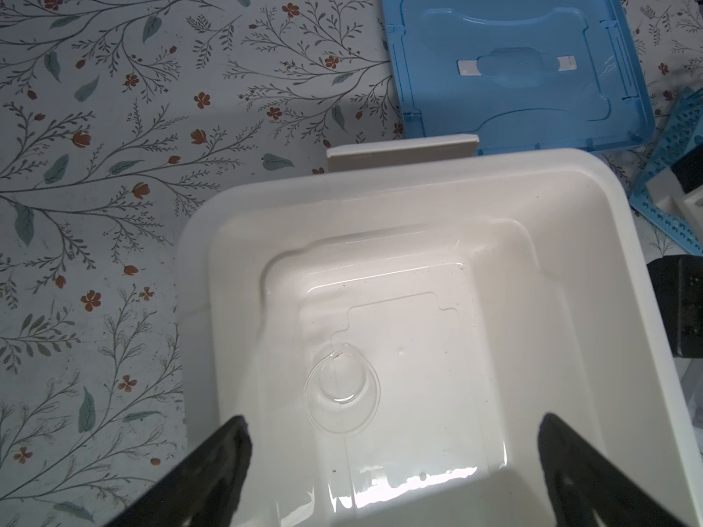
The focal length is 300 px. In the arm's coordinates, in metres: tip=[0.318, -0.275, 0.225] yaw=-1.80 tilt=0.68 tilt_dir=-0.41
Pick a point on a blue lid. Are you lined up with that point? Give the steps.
Blue lid: pixel (516, 72)
Spot straight below the gripper: (358, 362)
Offset right in the picture ≈ 0.193 m
Offset up in the picture ≈ 0.330 m
Picture right, in the arm's axes = (cos(yaw), sin(yaw)) = (cos(-1.80), sin(-1.80)) = (-0.227, -0.974)
Picture up, in the arm's axes = (-sin(yaw), cos(yaw)) = (0.974, -0.227)
Move = offset right * picture right + offset up * picture up = 0.193 * (-0.227, -0.974) + 0.330 * (0.974, -0.227) = (0.278, -0.263) m
Target = tip + move = (0.318, -0.275) + (0.278, -0.263) = (0.596, -0.538) m
Distance to move = sqrt(0.278^2 + (-0.263)^2) = 0.383 m
Lined up (within 0.02 m)? 0.383 >= 0.02, so no
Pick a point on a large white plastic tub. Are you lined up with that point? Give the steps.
Large white plastic tub: pixel (411, 306)
Spot straight below the gripper: (358, 362)
Offset right in the picture ≈ 0.054 m
Offset up in the picture ≈ 0.053 m
Picture right, in the arm's axes = (cos(yaw), sin(yaw)) = (cos(-1.80), sin(-1.80)) = (-0.227, -0.974)
Picture up, in the arm's axes = (-sin(yaw), cos(yaw)) = (0.974, -0.227)
Move = offset right * picture right + offset up * picture up = 0.054 * (-0.227, -0.974) + 0.053 * (0.974, -0.227) = (0.039, -0.065) m
Target = tip + move = (0.318, -0.275) + (0.039, -0.065) = (0.357, -0.340) m
Distance to move = sqrt(0.039^2 + (-0.065)^2) = 0.076 m
Lined up (within 0.02 m)? 0.076 >= 0.02, so no
